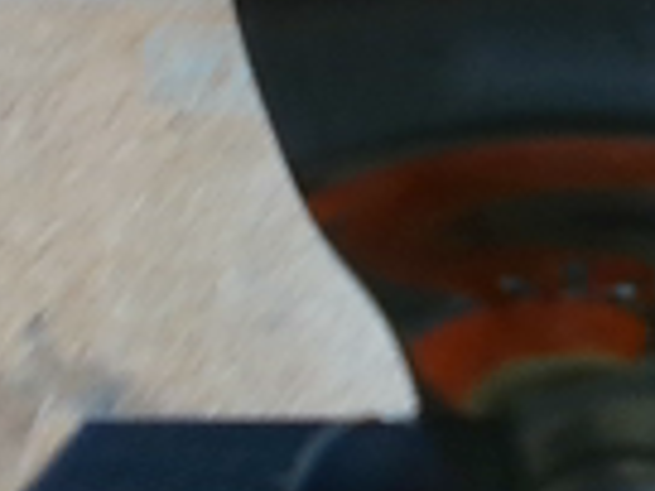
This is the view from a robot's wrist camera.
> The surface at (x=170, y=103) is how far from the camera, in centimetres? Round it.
28 centimetres
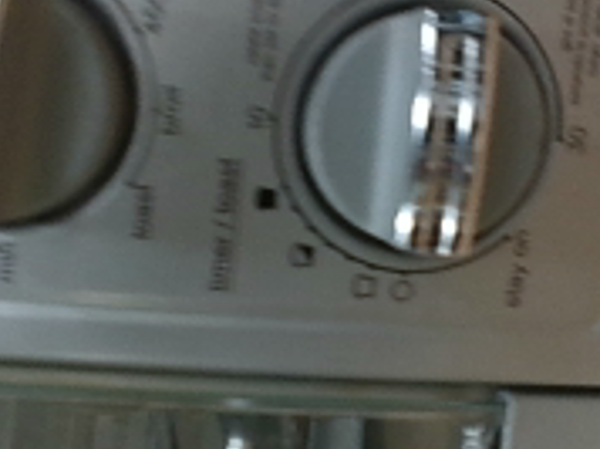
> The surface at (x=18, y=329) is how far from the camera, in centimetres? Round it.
16 centimetres
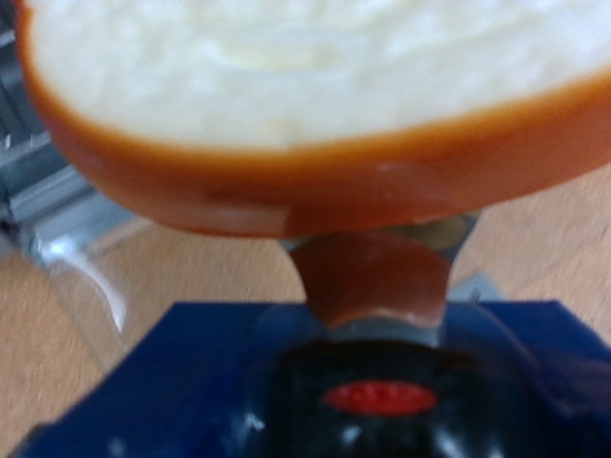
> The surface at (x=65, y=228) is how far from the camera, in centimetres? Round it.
33 centimetres
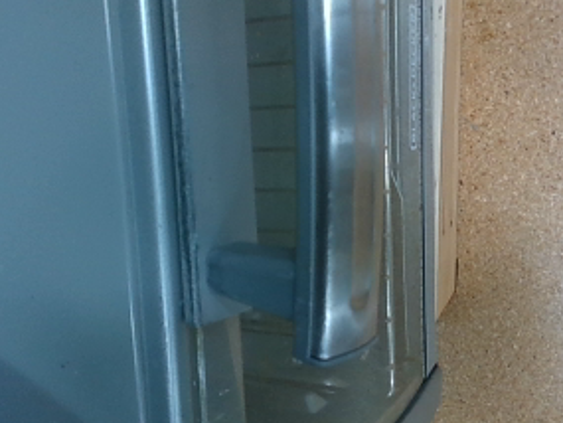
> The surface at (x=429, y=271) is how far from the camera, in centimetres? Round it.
30 centimetres
